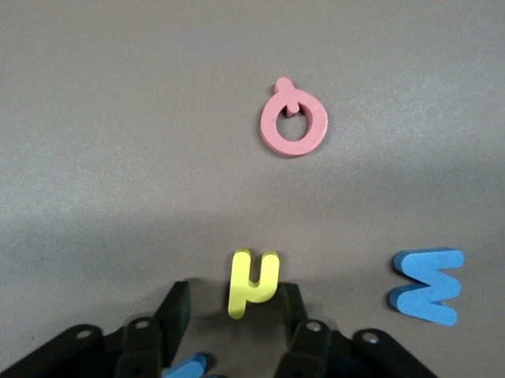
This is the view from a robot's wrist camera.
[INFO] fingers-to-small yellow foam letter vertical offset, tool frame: 1.4 centimetres up
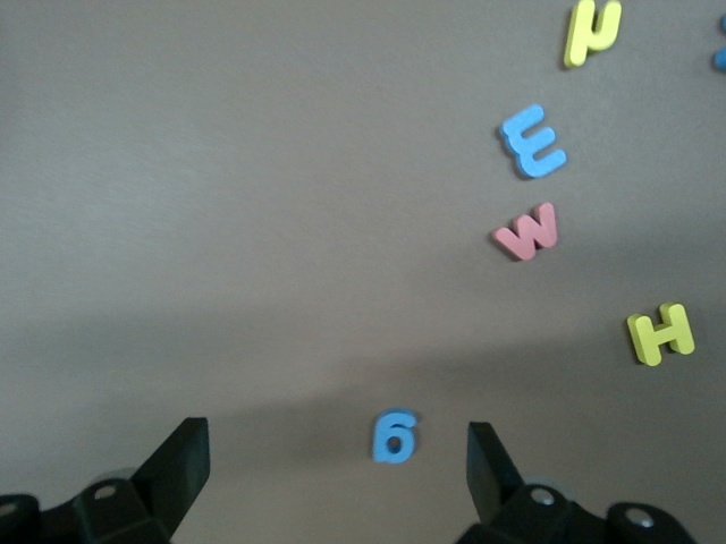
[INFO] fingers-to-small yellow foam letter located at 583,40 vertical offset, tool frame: 18.3 centimetres up
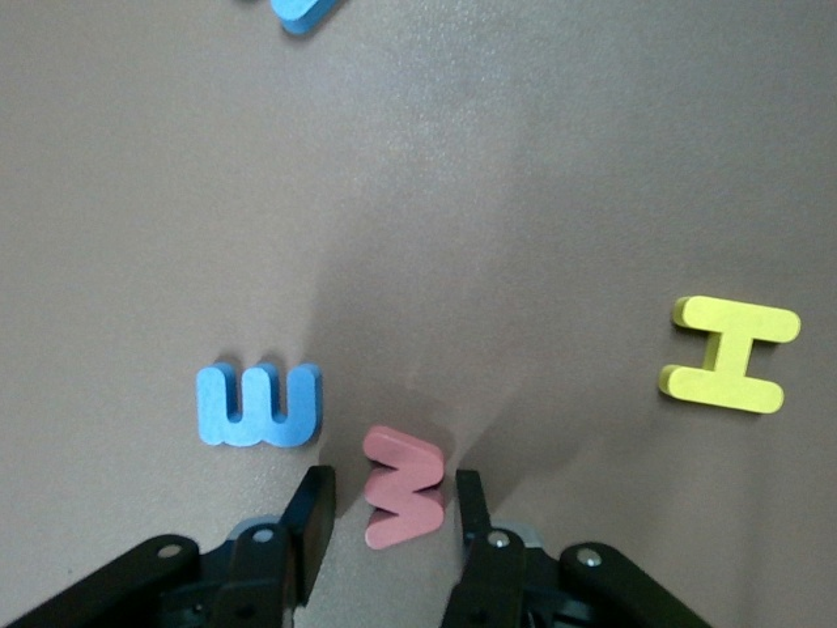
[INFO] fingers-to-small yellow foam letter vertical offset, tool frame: 6.3 centimetres up
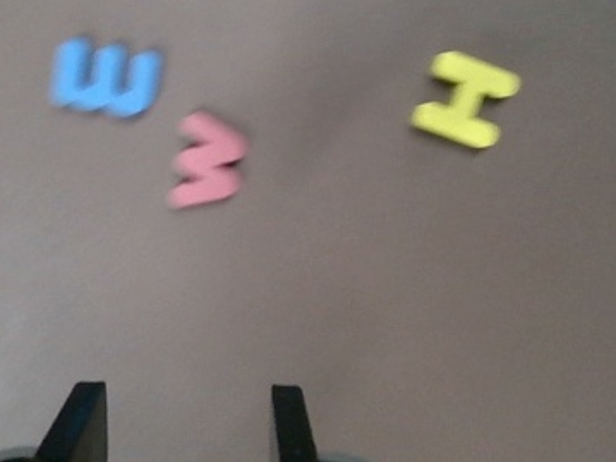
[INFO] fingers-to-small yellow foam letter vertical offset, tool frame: 9.6 centimetres up
